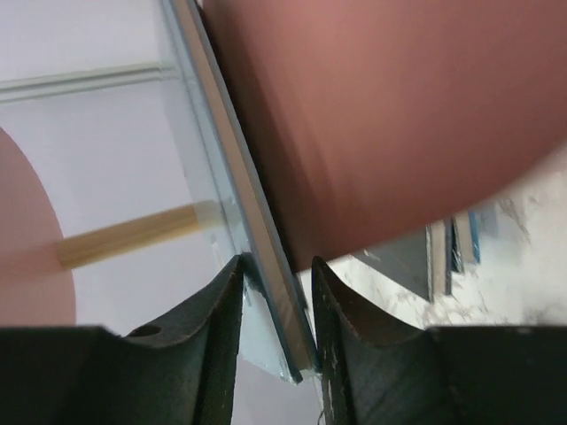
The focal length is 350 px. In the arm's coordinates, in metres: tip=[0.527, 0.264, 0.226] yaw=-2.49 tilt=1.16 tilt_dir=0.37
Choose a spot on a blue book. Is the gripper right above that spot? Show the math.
Blue book: at (239, 204)
Where the gripper would land: right of the image
Error right in the image ≈ -0.004 m
Error up in the image ≈ 0.031 m
Image right, in the arm's axes = (cos(yaw), sin(yaw)) = (cos(-2.49), sin(-2.49)) = (-0.795, -0.606)
Image up, in the arm's axes = (-sin(yaw), cos(yaw)) = (0.606, -0.795)
Move = error right × image right + error up × image up = -0.004 × (-0.795, -0.606) + 0.031 × (0.606, -0.795) = (0.022, -0.022) m
Goal = tip + move = (0.527, 0.264) + (0.022, -0.022) = (0.549, 0.242) m
Length of the move = √(0.022² + (-0.022)²) = 0.031 m
Lined up (within 0.02 m)? 0.031 ≥ 0.02, so no
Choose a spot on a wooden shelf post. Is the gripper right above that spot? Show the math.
Wooden shelf post: at (124, 235)
Where the gripper would land: right of the image
Error right in the image ≈ -0.187 m
Error up in the image ≈ -0.096 m
Image right, in the arm's axes = (cos(yaw), sin(yaw)) = (cos(-2.49), sin(-2.49)) = (-0.795, -0.606)
Image up, in the arm's axes = (-sin(yaw), cos(yaw)) = (0.606, -0.795)
Move = error right × image right + error up × image up = -0.187 × (-0.795, -0.606) + (-0.096) × (0.606, -0.795) = (0.090, 0.190) m
Goal = tip + move = (0.527, 0.264) + (0.090, 0.190) = (0.617, 0.454) m
Length of the move = √(0.090² + 0.190²) = 0.210 m
Lined up (within 0.02 m)? 0.210 ≥ 0.02, so no
